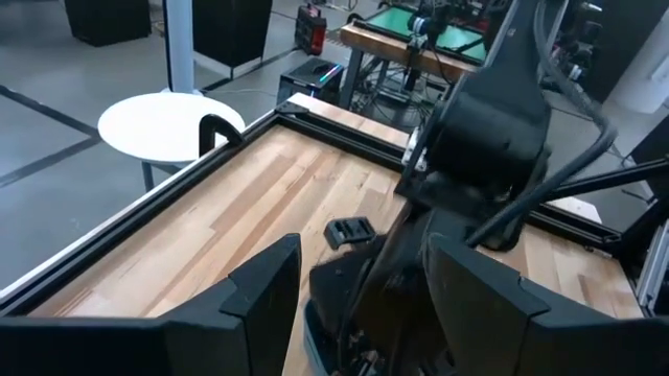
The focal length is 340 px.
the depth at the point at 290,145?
27.1 inches.
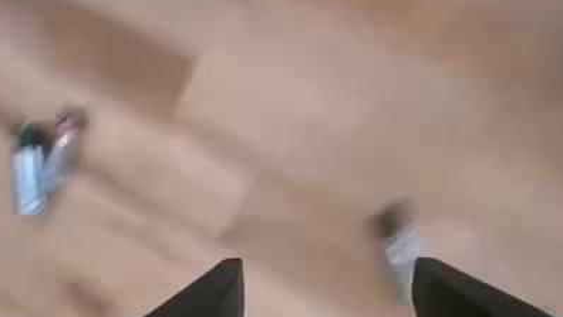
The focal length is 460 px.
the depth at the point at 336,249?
8.8 inches.
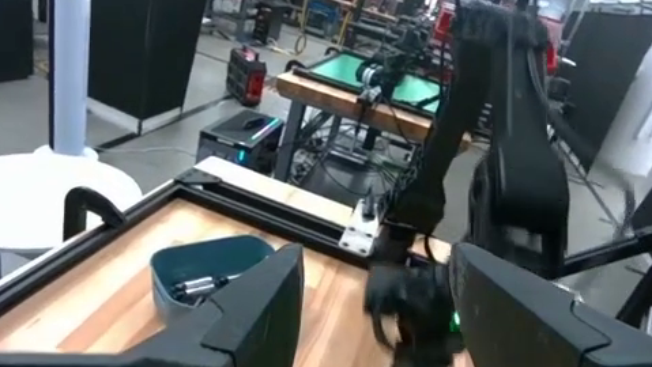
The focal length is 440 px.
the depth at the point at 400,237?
26.5 inches.
